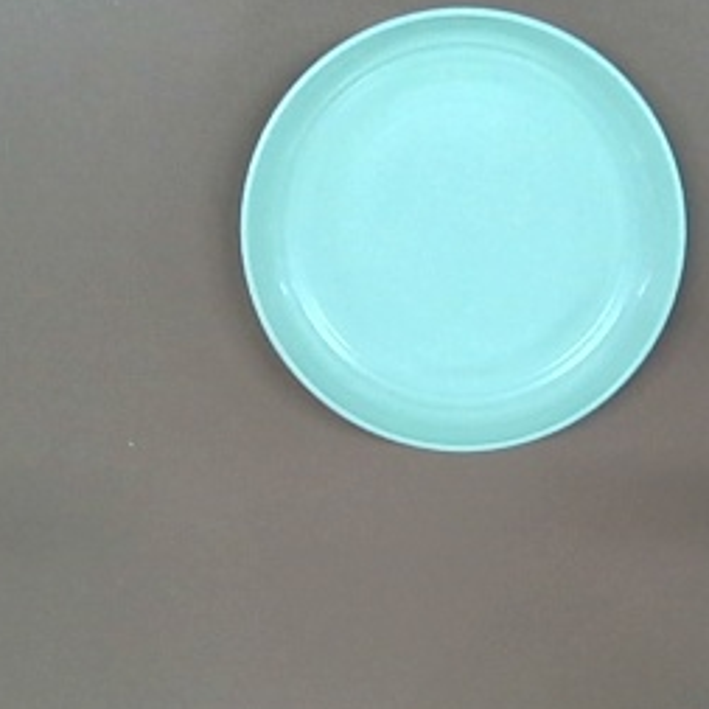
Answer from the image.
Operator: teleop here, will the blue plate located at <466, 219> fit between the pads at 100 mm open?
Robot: no
